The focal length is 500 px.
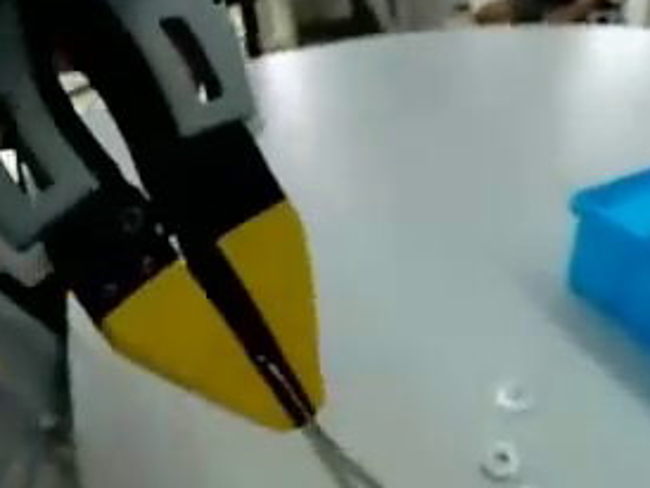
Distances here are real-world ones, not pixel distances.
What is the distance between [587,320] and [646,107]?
1.282 ft

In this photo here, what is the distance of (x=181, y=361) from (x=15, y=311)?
215 mm

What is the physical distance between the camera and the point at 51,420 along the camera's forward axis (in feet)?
0.755

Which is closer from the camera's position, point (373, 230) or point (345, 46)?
point (373, 230)

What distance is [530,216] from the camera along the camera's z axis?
1.015 ft

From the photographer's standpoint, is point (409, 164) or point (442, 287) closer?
point (442, 287)

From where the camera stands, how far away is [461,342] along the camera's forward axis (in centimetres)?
22.9

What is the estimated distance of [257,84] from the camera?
0.607 metres

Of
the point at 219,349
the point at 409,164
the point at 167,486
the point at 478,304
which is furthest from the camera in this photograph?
the point at 409,164

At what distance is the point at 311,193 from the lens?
1.184 feet

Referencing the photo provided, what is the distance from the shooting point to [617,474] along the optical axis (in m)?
0.159

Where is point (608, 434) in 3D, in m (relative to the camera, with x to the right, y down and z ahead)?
(0.117, 0.078, 0.174)

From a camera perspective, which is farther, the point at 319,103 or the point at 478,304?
the point at 319,103

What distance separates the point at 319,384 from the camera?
0.364ft

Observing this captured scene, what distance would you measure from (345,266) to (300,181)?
4.43 inches

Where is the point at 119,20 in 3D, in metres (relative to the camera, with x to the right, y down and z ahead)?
(-0.050, -0.053, 0.102)

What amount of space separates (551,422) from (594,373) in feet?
0.124

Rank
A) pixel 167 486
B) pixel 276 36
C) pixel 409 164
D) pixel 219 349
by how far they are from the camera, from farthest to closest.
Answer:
pixel 276 36 > pixel 409 164 > pixel 167 486 > pixel 219 349

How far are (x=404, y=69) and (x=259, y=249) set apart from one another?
54.3 cm

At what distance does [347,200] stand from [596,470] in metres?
0.236

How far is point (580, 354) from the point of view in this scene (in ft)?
0.696

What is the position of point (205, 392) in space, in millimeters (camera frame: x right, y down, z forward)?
(-25, 29, 98)

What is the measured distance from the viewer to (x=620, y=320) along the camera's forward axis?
219 millimetres
